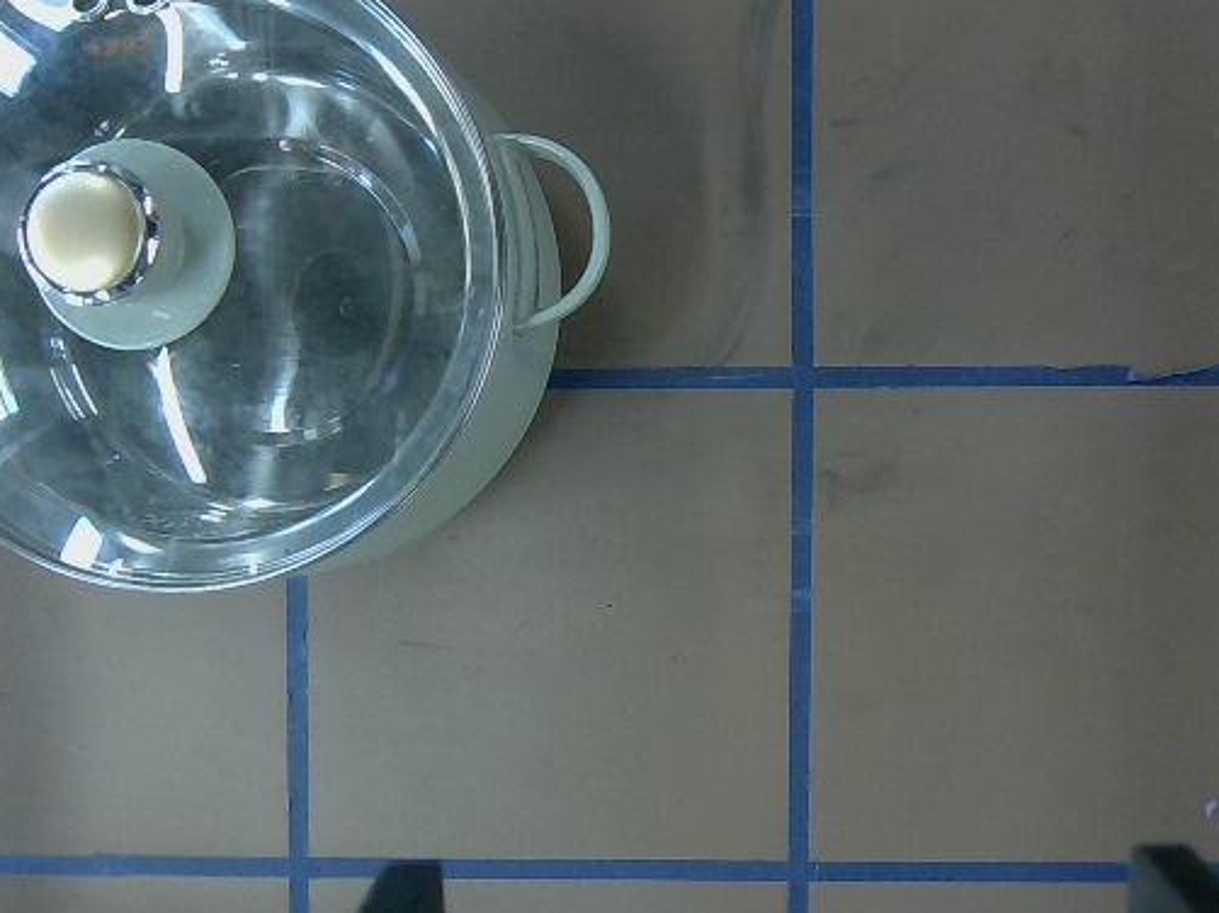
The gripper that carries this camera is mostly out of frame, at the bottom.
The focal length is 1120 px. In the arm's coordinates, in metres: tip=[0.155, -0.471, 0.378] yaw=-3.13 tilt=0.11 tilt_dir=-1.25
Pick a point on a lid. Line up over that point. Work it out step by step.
Lid: pixel (207, 292)
Where the gripper would land: (751, 594)
Gap right in the image ~ -0.179 m
Gap up in the image ~ 0.120 m
Image right, in the arm's axes = (cos(yaw), sin(yaw)) = (cos(-3.13), sin(-3.13)) = (-1.000, -0.012)
Image up, in the arm's axes = (-sin(yaw), cos(yaw)) = (0.012, -1.000)
Move = gap right * image right + gap up * image up = -0.179 * (-1.000, -0.012) + 0.120 * (0.012, -1.000) = (0.180, -0.118) m
Goal = tip + move = (0.155, -0.471) + (0.180, -0.118) = (0.335, -0.589) m
Distance to move = sqrt(0.180**2 + (-0.118)**2) = 0.215 m
Lined up to begin with (within 0.02 m)? 0.215 >= 0.02, so no
